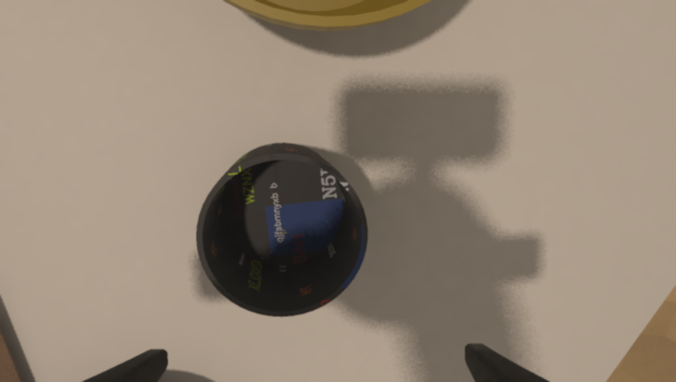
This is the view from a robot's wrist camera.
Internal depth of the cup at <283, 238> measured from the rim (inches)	1.7
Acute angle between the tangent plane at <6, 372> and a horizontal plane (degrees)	42
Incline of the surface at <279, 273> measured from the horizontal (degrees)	88
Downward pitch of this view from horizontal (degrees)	76
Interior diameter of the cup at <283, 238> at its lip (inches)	2.2
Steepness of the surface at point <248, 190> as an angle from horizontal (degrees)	0
